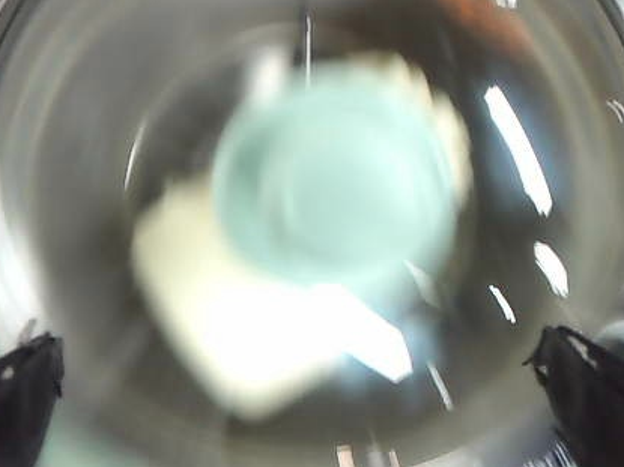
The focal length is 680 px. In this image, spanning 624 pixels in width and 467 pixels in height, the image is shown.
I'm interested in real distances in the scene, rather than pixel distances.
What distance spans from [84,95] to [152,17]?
0.025 metres

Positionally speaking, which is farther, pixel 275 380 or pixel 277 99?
pixel 275 380

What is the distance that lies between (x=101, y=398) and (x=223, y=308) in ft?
0.117

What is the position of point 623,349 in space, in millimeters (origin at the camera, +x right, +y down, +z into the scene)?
(107, 40, 241)

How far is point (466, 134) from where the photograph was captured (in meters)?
0.176

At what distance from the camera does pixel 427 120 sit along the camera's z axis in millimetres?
147

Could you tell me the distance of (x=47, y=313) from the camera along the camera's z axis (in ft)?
0.524

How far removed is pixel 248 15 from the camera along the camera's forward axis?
17.6 cm

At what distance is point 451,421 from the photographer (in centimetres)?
18.1

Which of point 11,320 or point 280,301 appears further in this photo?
point 280,301

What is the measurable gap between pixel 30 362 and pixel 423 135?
3.26 inches

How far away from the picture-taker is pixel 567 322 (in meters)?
0.174

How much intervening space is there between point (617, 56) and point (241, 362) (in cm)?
11.8

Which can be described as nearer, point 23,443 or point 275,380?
point 23,443

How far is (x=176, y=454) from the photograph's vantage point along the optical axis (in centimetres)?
17.1

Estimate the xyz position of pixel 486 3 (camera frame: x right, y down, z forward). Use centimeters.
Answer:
(4.2, -5.6, 16.3)

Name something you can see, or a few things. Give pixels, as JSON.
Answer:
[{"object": "knob", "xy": [331, 180]}]

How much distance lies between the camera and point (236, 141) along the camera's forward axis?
0.441ft
